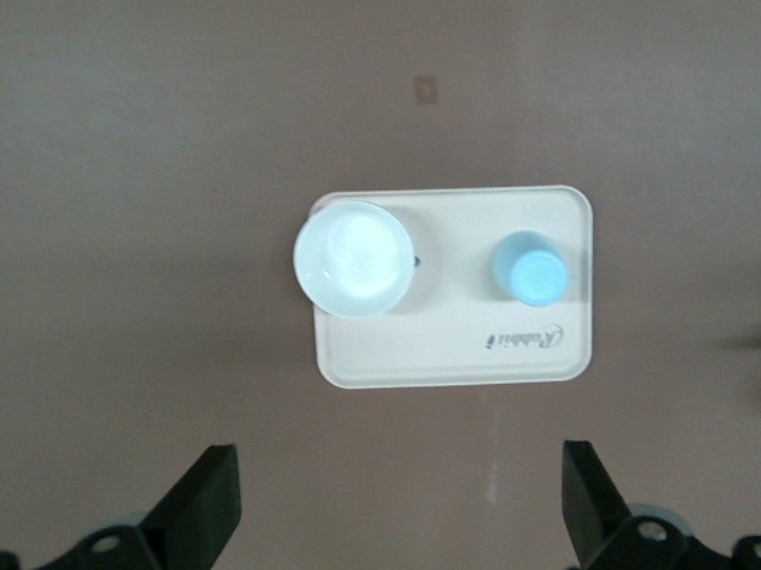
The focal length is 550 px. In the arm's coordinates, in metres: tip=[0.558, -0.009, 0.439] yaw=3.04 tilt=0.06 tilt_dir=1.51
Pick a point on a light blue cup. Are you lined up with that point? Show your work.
Light blue cup: pixel (528, 267)
Spot straight below the gripper: (427, 245)
Gap right in the image ≈ 0.096 m
Gap up in the image ≈ -0.011 m
Image right, in the arm's axes = (cos(yaw), sin(yaw)) = (cos(3.04), sin(3.04)) = (-0.995, 0.101)
Image up, in the arm's axes = (-sin(yaw), cos(yaw)) = (-0.101, -0.995)
Move = gap right × image right + gap up × image up = 0.096 × (-0.995, 0.101) + (-0.011) × (-0.101, -0.995) = (-0.094, 0.021) m
Goal = tip + move = (0.558, -0.009) + (-0.094, 0.021) = (0.464, 0.012) m
Distance to move = √((-0.094)² + 0.021²) = 0.096 m
Lined up (within 0.02 m)? 0.096 ≥ 0.02, so no
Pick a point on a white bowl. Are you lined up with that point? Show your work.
White bowl: pixel (353, 257)
Spot straight below the gripper: (427, 245)
Gap right in the image ≈ -0.078 m
Gap up in the image ≈ -0.009 m
Image right, in the arm's axes = (cos(yaw), sin(yaw)) = (cos(3.04), sin(3.04)) = (-0.995, 0.101)
Image up, in the arm's axes = (-sin(yaw), cos(yaw)) = (-0.101, -0.995)
Move = gap right × image right + gap up × image up = -0.078 × (-0.995, 0.101) + (-0.009) × (-0.101, -0.995) = (0.079, 0.001) m
Goal = tip + move = (0.558, -0.009) + (0.079, 0.001) = (0.637, -0.008) m
Distance to move = √(0.079² + 0.001²) = 0.079 m
Lined up (within 0.02 m)? 0.079 ≥ 0.02, so no
